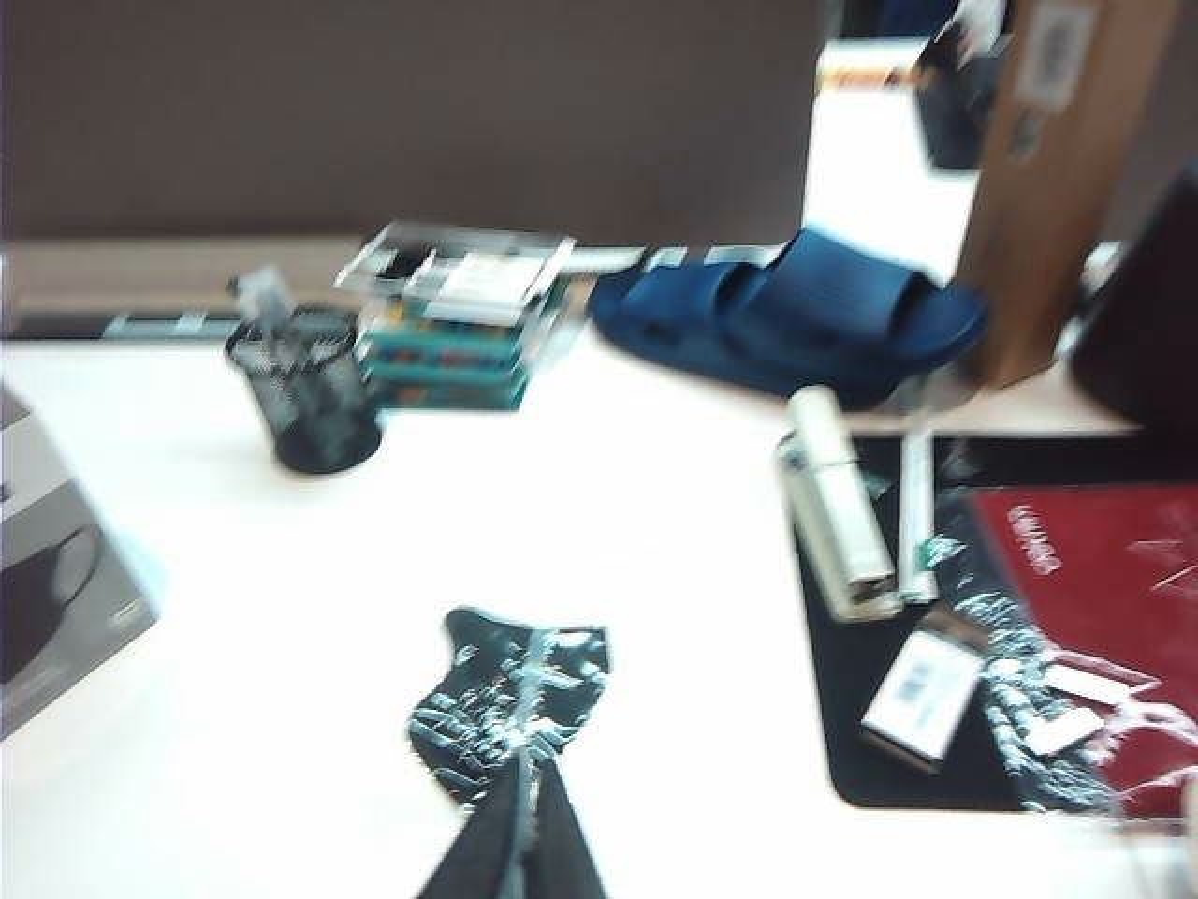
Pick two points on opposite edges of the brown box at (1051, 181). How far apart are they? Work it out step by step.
Physical span: about 8.7 cm
Endpoints: (983, 158), (1107, 201)
Apparent span = sqrt((1107 - 983)^2 + (201 - 158)^2) = 131 px
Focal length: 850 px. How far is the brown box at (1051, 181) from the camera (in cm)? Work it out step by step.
Depth = focal length * physical span / apparent span = 850 * 8.7 / 131 = 56.5 cm
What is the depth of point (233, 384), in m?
0.730
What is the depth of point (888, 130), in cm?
110.2
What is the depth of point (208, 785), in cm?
45.0
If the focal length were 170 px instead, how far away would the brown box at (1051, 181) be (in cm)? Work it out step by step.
Depth = focal length * physical span / apparent span = 170 * 8.7 / 131 = 11.3 cm
